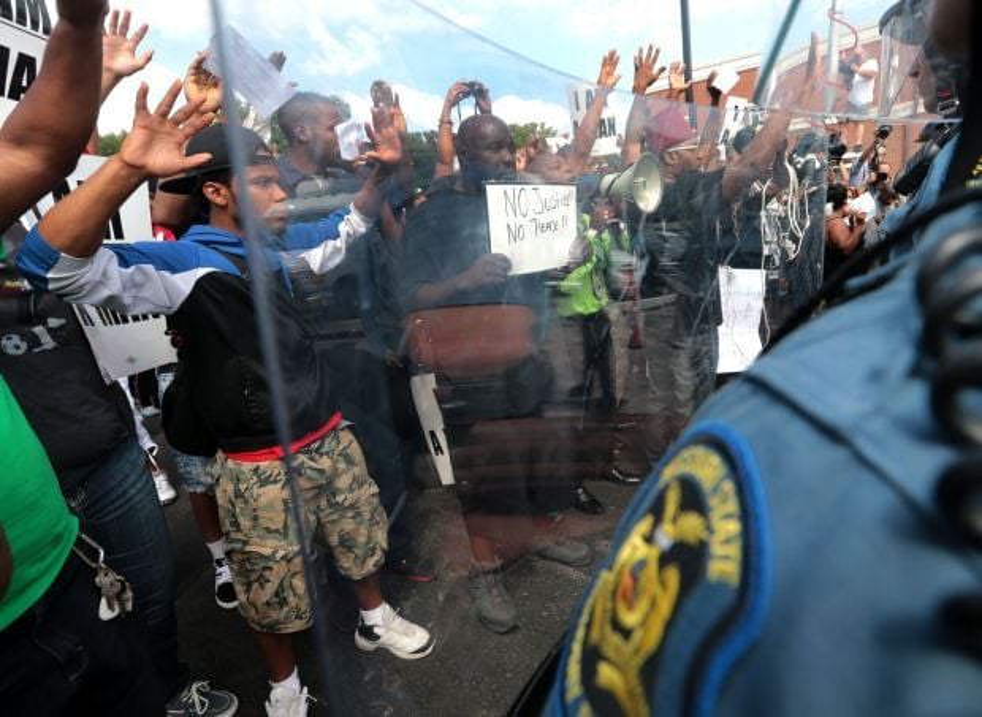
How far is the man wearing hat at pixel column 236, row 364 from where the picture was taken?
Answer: 2.526 metres
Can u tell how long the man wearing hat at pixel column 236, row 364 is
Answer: 2.019 metres
